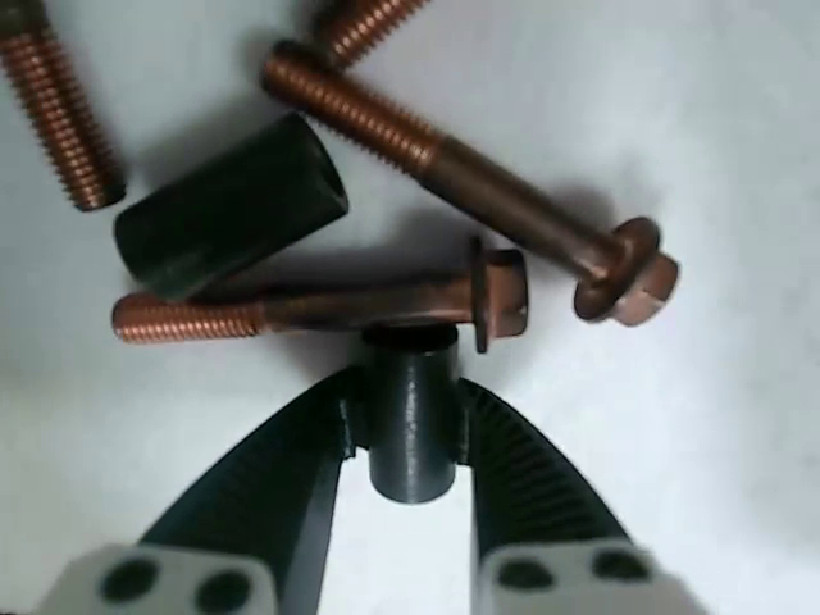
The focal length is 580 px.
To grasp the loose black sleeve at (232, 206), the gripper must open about 1.7 cm.
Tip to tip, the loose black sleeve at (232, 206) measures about 3.6 cm.
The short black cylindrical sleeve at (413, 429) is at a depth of 10.4 cm.
